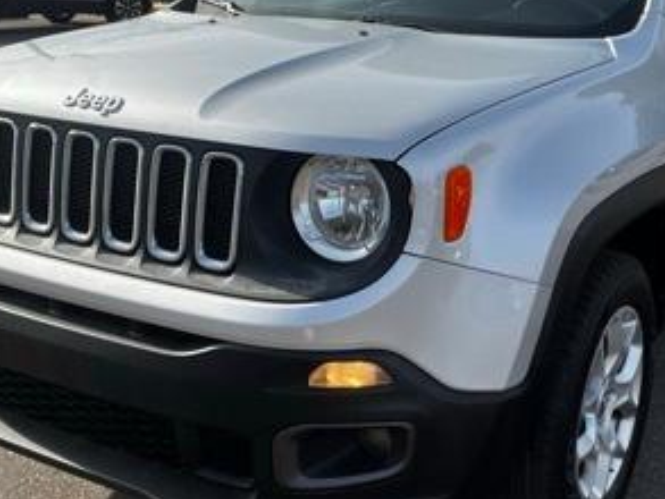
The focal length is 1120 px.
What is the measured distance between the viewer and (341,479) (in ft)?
7.77

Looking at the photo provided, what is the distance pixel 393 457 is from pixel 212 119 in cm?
81

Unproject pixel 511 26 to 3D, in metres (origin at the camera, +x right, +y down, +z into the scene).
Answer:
(0.52, -0.65, 3.20)

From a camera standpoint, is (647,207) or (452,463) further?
(647,207)

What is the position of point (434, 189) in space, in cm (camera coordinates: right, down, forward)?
(20, -12, 222)

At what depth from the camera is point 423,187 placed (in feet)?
7.27

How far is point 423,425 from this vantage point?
2289mm

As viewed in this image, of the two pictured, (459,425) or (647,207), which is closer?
(459,425)

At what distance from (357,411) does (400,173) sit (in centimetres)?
49

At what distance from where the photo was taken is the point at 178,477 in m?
2.47

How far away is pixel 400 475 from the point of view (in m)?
2.35

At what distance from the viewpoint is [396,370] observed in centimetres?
225

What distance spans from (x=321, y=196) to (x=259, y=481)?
2.00ft

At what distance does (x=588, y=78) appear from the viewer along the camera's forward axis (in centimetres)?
274

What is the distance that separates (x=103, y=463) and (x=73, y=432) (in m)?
0.17

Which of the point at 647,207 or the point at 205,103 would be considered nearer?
the point at 205,103

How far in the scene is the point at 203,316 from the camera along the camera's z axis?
89.6 inches

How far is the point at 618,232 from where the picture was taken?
278 cm

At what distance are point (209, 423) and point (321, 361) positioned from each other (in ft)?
0.92

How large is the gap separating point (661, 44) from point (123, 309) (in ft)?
5.67

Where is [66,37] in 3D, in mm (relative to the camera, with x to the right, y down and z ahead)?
(-789, -634, 3388)
